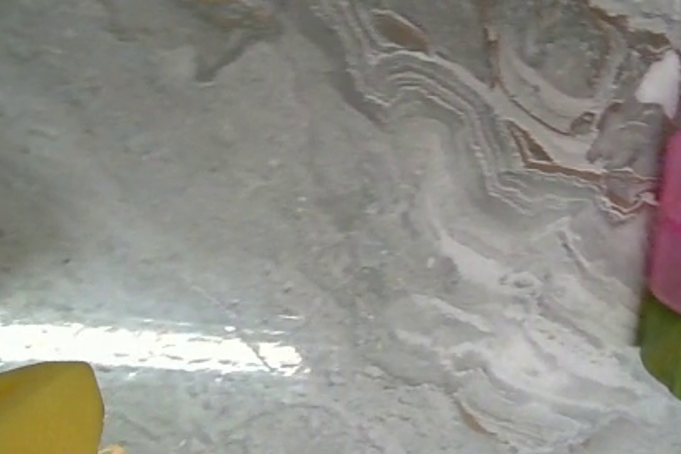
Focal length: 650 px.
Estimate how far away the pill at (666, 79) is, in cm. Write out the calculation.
Actual size ≈ 1.6 cm
Edge pixels: (655, 102), (679, 55)
Size in the image = √((679 - 655)² + (102 - 55)²) = 53 px
Distance = focal length · actual size / size in the image = 650 · 1.6 / 53 = 19.6 cm
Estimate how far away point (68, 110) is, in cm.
10.6
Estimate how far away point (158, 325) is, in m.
0.126
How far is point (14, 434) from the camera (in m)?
0.073
